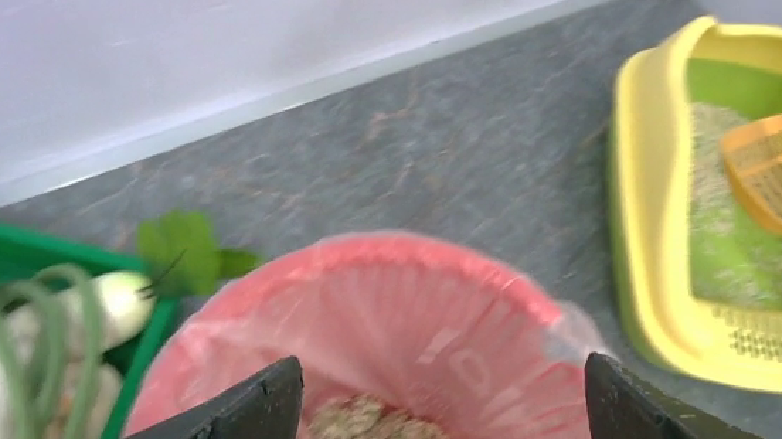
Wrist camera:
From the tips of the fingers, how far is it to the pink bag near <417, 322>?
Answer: About 0.212 metres
